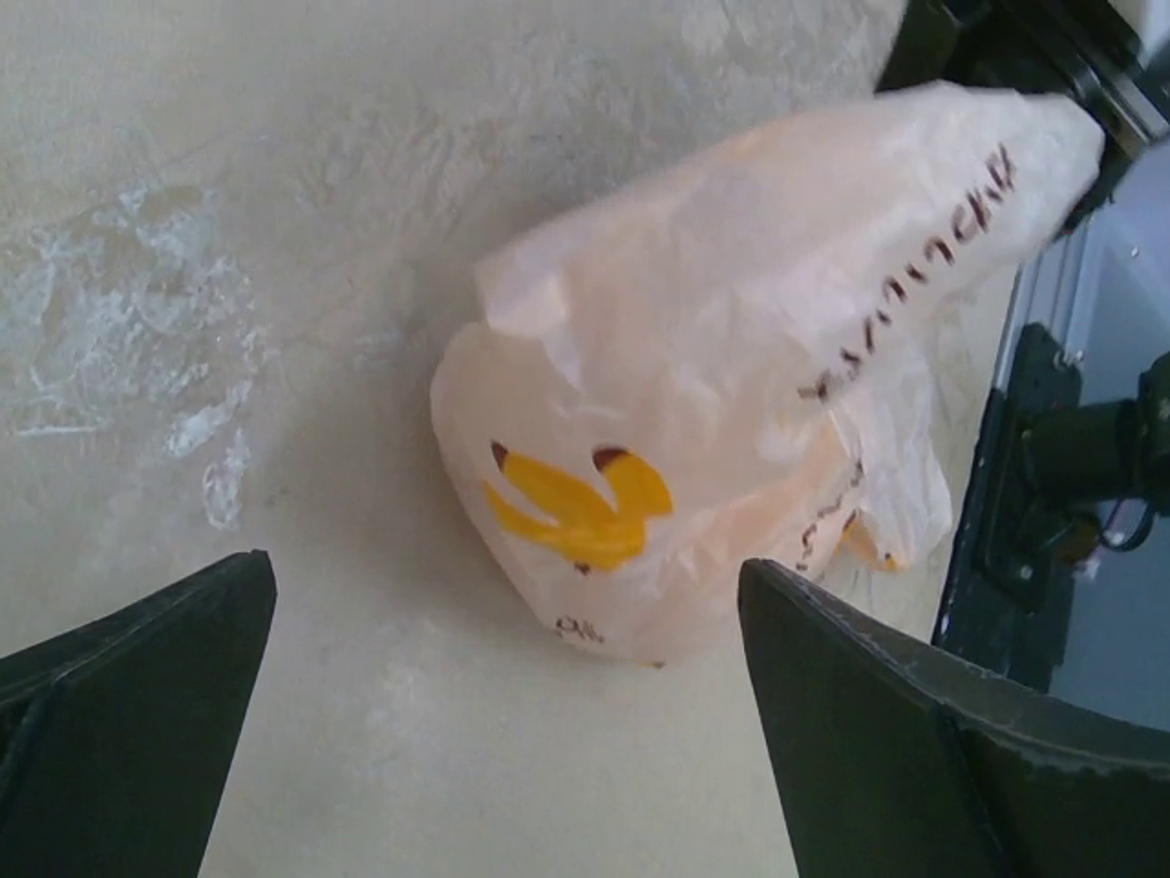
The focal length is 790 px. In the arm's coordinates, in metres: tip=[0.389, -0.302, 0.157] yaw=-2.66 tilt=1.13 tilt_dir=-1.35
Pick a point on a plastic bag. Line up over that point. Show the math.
Plastic bag: pixel (808, 224)
Where the gripper would land: (315, 594)
Error right in the picture ≈ 0.050 m
Error up in the picture ≈ 0.071 m
Picture right, in the arm's axes = (cos(yaw), sin(yaw)) = (cos(-2.66), sin(-2.66)) = (-0.886, -0.463)
Picture up, in the arm's axes = (-sin(yaw), cos(yaw)) = (0.463, -0.886)
Move = error right × picture right + error up × picture up = 0.050 × (-0.886, -0.463) + 0.071 × (0.463, -0.886) = (-0.011, -0.086) m
New position = tip + move = (0.389, -0.302) + (-0.011, -0.086) = (0.378, -0.388) m
Length of the move = √((-0.011)² + (-0.086)²) = 0.087 m
Lined up already (within 0.02 m)? 0.087 ≥ 0.02, so no
